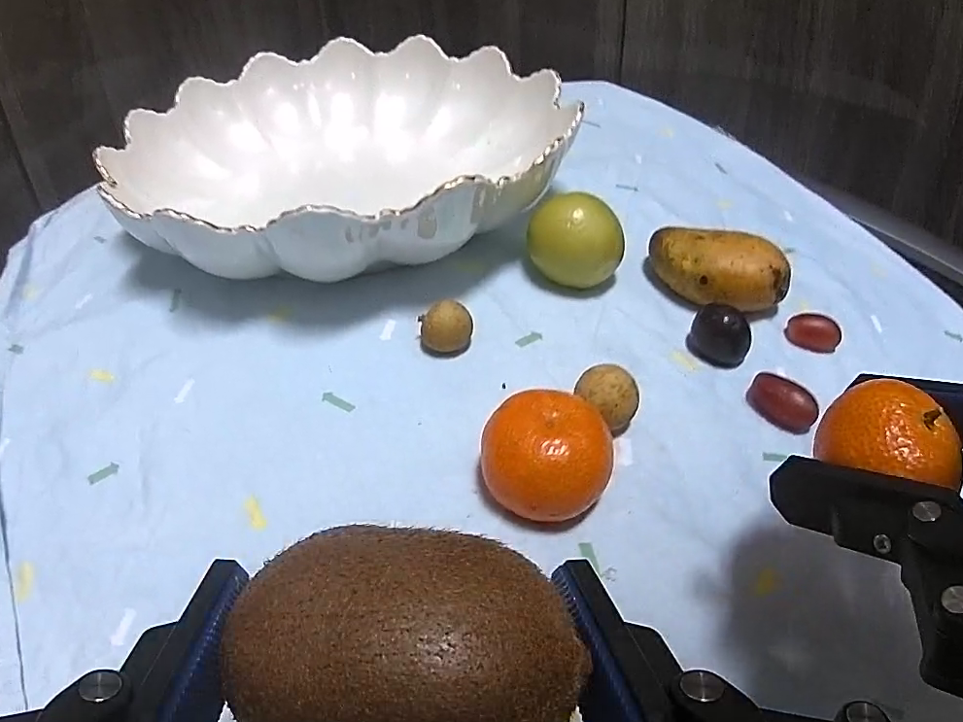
Width across the orange near x=543, y=442, please. (in cm) Digits only.
Answer: 4.3
I want the one farther from the camera, the brown kiwi near x=419, y=666 or the orange near x=543, y=442.
Answer: orange
What distance is there between the brown kiwi near x=419, y=666 and the white scalloped bowl near x=333, y=166, in cm? Digits only.
Answer: 37.3
